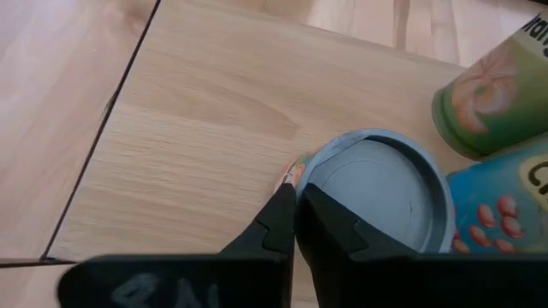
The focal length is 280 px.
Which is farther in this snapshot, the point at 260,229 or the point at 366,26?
the point at 366,26

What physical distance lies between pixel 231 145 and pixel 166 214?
55 millimetres

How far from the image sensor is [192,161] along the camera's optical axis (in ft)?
0.547

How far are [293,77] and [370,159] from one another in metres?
0.109

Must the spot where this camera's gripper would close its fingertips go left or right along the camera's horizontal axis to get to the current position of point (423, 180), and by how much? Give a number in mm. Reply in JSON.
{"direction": "right", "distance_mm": 51}

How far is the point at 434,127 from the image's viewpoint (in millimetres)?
208

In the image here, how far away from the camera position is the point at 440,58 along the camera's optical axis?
301mm

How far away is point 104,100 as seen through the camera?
0.721ft

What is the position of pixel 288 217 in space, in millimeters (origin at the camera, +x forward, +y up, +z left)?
(77, -18, -4)

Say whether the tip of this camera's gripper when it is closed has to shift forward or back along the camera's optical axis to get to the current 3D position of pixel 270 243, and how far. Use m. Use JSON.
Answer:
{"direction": "back", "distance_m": 0.046}

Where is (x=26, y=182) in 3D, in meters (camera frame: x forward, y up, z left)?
(0.188, -0.020, 0.168)

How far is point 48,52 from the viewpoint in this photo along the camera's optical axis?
0.226 meters

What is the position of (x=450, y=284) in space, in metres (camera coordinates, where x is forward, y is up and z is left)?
(0.035, -0.017, -0.023)

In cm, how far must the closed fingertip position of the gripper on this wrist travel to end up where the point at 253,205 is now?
6.0

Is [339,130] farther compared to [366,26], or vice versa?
[366,26]

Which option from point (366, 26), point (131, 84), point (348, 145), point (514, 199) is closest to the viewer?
point (348, 145)

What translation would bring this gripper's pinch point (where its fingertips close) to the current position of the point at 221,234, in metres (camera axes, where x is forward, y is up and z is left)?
(0.045, -0.027, 0.040)

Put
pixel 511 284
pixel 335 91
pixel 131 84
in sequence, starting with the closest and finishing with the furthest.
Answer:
pixel 511 284
pixel 131 84
pixel 335 91

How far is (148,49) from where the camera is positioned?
19.0cm

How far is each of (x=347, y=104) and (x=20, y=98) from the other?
244mm

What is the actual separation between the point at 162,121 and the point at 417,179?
0.145m

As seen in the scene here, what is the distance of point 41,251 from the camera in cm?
17.5

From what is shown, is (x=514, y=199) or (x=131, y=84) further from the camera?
(x=131, y=84)

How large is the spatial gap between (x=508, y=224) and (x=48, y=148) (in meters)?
0.287

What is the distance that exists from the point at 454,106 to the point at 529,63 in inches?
1.98

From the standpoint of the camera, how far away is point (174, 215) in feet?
0.505

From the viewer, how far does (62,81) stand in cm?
21.9
